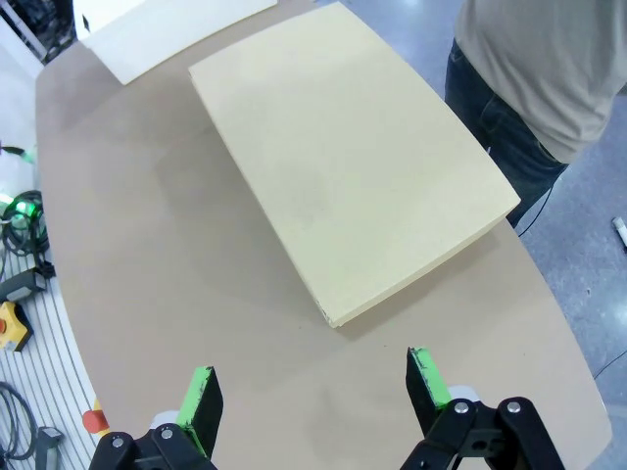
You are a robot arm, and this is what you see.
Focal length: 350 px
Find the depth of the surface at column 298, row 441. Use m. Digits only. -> 0.370
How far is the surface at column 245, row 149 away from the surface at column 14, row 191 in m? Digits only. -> 0.659
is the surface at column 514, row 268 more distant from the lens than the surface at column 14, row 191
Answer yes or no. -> No.
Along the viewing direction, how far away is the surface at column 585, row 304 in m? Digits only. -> 1.210
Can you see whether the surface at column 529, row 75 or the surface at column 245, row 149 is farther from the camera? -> surface at column 529, row 75
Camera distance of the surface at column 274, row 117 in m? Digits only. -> 0.346
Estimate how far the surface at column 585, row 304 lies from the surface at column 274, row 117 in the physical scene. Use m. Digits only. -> 1.545
